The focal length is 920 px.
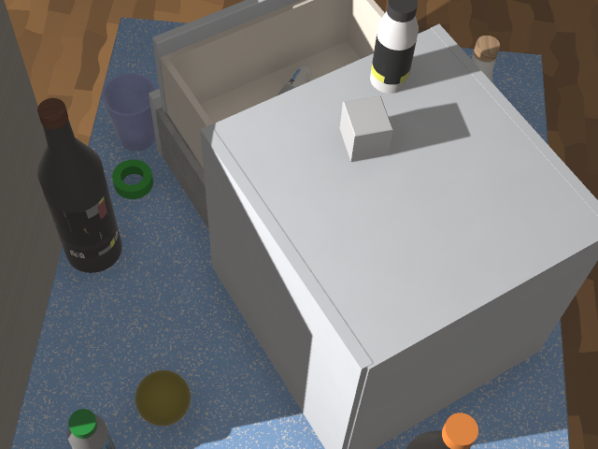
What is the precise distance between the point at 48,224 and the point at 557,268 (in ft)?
3.928

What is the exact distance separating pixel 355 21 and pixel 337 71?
0.631ft

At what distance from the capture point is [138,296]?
1214 mm

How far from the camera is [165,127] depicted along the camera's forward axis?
3.999 feet

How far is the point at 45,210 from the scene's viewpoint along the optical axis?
1.819 meters

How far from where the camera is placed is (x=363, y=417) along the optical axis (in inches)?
38.26

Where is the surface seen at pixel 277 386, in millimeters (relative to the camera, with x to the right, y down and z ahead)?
(-26, 204, 1155)

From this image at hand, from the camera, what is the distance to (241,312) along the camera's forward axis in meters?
1.202

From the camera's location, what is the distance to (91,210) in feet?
3.645

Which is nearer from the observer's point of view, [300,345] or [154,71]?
[300,345]

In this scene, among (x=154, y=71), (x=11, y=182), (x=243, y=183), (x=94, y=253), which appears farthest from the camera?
(x=11, y=182)

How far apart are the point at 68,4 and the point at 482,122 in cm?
178.6

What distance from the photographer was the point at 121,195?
1.290 meters

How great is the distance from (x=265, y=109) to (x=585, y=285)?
133.4cm

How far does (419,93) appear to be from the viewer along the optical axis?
102.0cm

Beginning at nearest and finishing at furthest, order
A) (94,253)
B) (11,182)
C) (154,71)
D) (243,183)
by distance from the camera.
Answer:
(243,183), (94,253), (154,71), (11,182)

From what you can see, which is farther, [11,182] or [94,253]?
[11,182]

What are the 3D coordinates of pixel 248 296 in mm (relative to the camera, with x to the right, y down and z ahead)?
(-63, 89, 1128)

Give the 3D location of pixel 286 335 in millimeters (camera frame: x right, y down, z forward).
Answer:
(-14, 126, 1041)

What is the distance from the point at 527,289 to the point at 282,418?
36.9 centimetres

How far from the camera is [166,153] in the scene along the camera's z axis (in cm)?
128.5

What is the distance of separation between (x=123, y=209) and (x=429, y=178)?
0.501m
